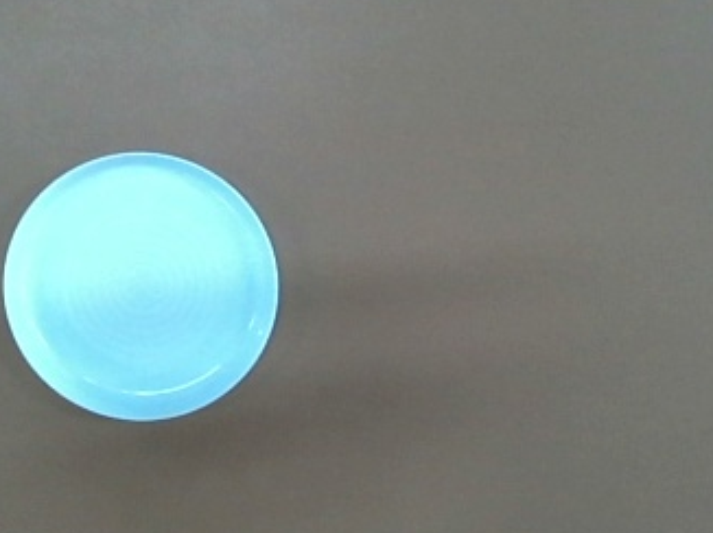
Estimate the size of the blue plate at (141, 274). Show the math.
Physical span ≈ 18.3 cm
Opposite edges: (5, 287), (276, 287)
Span in the image = 276 - 5 = 271 px
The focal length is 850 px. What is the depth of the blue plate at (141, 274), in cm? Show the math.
Depth = focal length * physical span / span in the image = 850 * 18.3 / 271 = 57.4 cm
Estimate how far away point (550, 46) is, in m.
0.580
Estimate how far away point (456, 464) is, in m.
0.630
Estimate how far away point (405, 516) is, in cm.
63.5
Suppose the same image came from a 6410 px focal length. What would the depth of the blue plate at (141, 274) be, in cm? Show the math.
Depth = focal length * physical span / span in the image = 6410 * 18.3 / 271 = 432.9 cm
